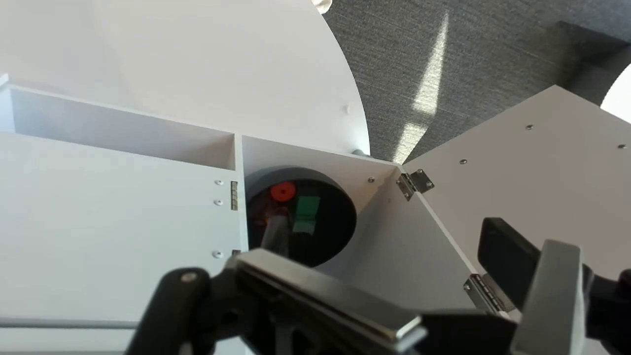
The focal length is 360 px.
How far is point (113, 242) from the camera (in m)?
0.256
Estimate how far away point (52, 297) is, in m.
0.209
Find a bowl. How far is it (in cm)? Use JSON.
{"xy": [340, 222], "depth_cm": 51.9}
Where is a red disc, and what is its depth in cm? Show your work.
Location: (283, 191)
Edges: (271, 196), (296, 188)
Apparent size = √((296 − 271)² + (196 − 188)²) = 26 px
Real size ≈ 3.7 cm
Depth = focal length × real size / apparent size = 360 × 3.7 / 26 = 51.2 cm
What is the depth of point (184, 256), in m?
0.265
